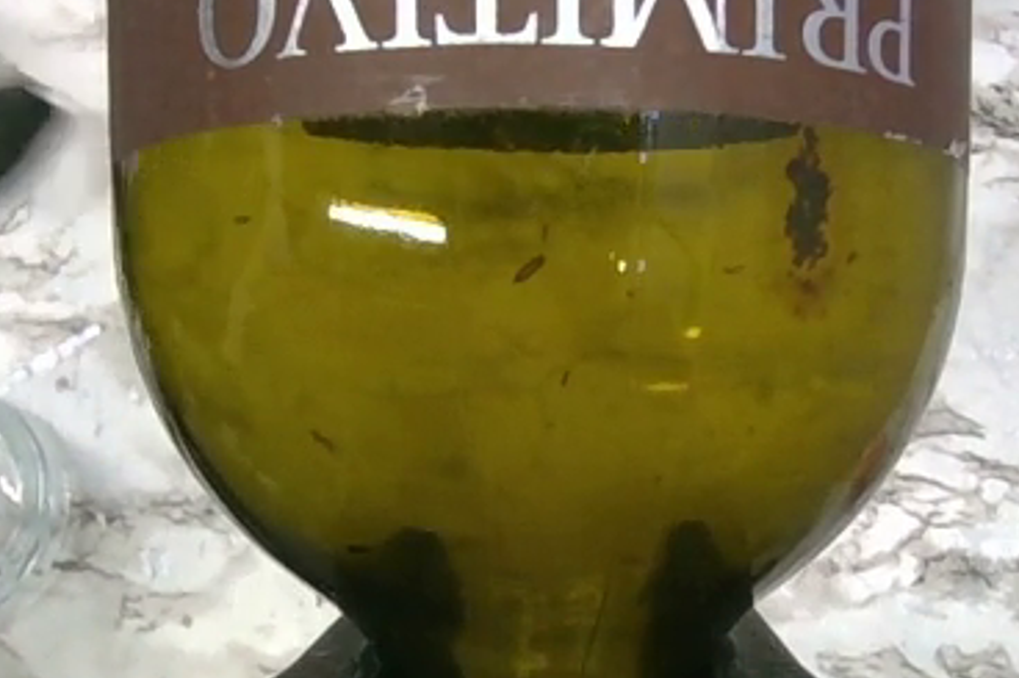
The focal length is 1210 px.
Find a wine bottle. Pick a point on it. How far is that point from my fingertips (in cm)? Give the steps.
Where the fingertips would meet: pixel (568, 597), depth ≈ 14.9 cm
Wine bottle: pixel (541, 15), depth ≈ 7.5 cm
Ahead = object depth − fingertip depth = 7.5 − 14.9 = -7.4 cm
Right of the fingertips ≈ 0.1 cm
Down from the fingertips ≈ -4.6 cm
Total distance = √(ahead² + right² + down²) = √((-7.4)² + 0.1² + (-4.6)²) = 8.7 cm
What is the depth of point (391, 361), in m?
0.08
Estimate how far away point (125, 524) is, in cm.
46.3
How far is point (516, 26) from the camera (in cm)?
7.5
